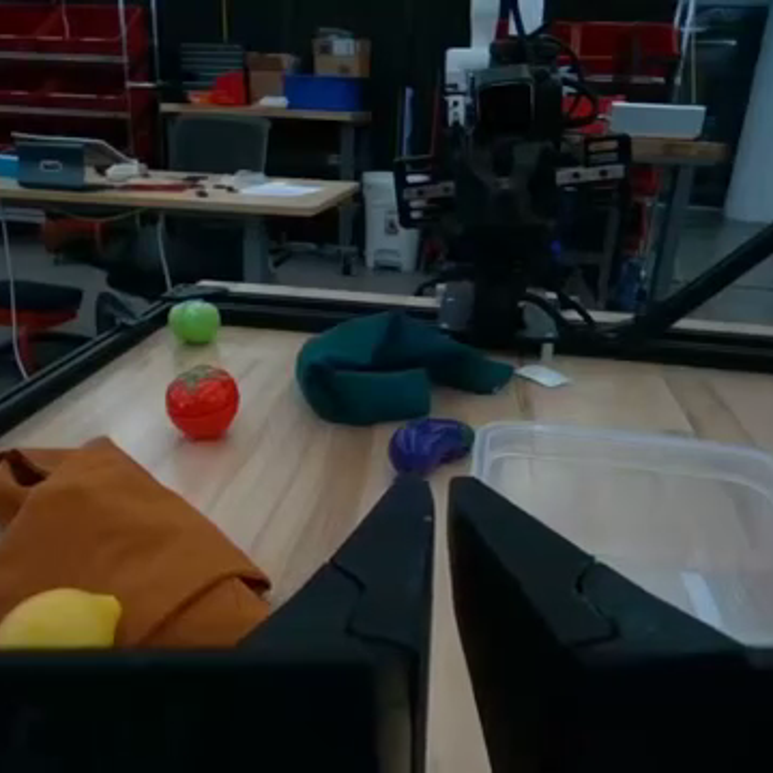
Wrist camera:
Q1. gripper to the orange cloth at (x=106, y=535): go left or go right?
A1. left

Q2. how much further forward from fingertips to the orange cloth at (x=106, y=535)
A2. 20.6 centimeters

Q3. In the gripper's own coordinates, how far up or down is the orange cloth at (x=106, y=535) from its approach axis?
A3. down: 13.0 centimeters

